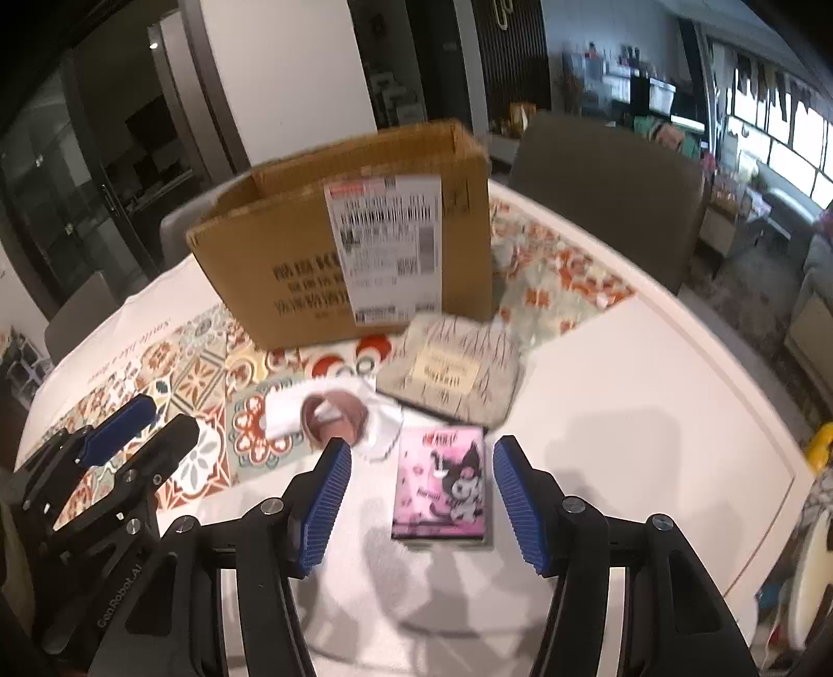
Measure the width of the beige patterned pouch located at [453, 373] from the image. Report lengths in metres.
0.099 m
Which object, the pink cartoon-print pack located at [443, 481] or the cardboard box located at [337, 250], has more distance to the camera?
The cardboard box
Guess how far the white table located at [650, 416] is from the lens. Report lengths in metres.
0.196 m
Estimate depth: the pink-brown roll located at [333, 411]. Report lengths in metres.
0.230 m
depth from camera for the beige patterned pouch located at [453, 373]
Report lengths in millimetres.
233 mm
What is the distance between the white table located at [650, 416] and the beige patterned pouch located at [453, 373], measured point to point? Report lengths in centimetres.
15.9 cm
